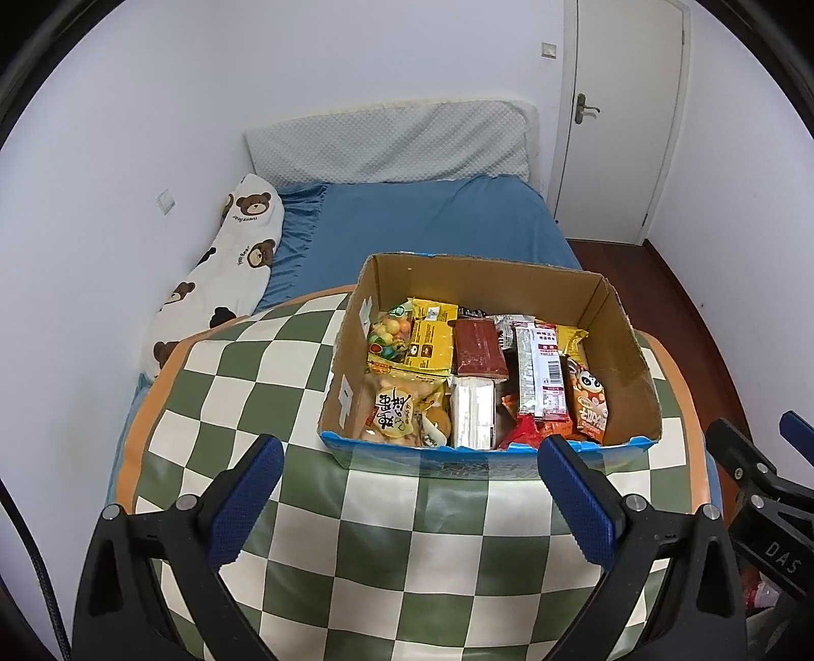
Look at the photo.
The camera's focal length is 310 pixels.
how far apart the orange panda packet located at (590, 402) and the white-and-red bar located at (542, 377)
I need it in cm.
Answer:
The distance is about 7.5 cm.
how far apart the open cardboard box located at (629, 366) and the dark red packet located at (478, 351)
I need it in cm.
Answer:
The distance is about 19.6 cm.
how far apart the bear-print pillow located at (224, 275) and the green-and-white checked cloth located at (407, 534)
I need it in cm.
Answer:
The distance is about 111.4 cm.
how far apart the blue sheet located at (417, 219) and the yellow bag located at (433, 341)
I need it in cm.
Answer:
The distance is about 101.4 cm.
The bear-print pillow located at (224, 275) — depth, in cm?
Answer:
The bear-print pillow located at (224, 275) sits about 102.0 cm away.
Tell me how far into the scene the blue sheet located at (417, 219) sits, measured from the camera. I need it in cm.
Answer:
Depth: 125.6 cm.
